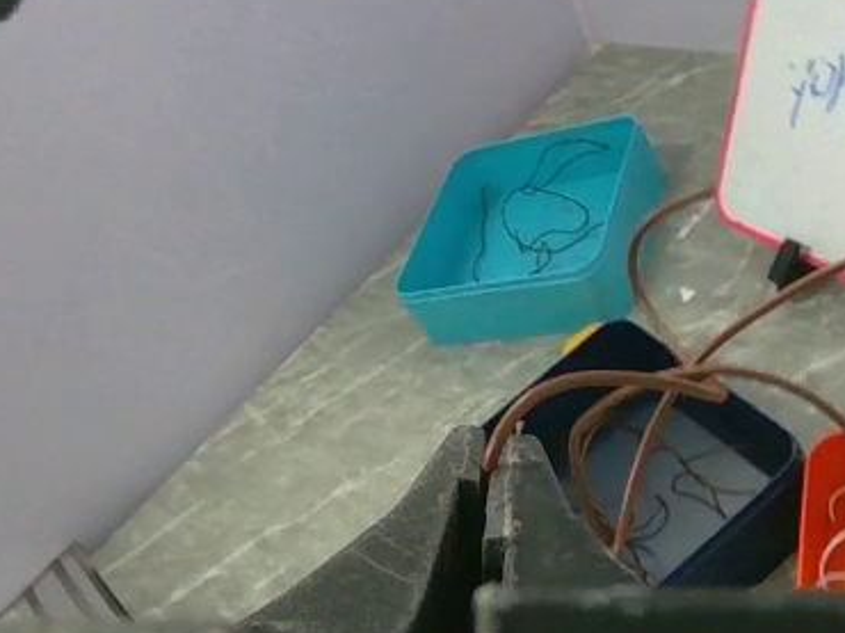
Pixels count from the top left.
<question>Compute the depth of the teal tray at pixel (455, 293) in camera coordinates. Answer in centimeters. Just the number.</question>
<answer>76.0</answer>
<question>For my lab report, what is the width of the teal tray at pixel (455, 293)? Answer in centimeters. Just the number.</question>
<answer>20.4</answer>
